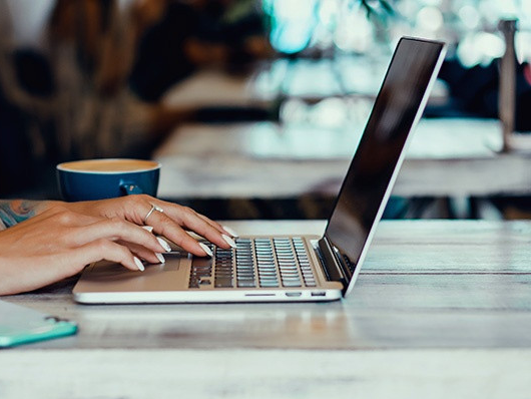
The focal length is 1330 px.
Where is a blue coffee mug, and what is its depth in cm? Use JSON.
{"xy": [106, 178], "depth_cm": 130.5}
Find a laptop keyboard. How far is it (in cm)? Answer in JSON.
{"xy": [254, 265], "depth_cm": 114.9}
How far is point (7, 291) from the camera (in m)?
1.10
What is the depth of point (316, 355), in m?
0.96
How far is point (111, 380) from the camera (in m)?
0.96
